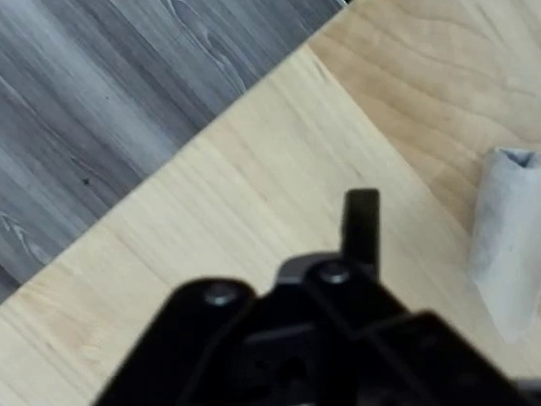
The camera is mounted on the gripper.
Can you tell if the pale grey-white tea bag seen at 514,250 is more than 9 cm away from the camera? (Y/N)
Y.
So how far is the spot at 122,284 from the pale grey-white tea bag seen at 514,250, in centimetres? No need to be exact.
13 cm.
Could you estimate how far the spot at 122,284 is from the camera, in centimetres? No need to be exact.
24 cm.
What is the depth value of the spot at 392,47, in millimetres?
203 mm.
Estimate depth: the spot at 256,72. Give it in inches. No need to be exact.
44 in.
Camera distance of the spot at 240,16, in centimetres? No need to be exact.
109 cm.
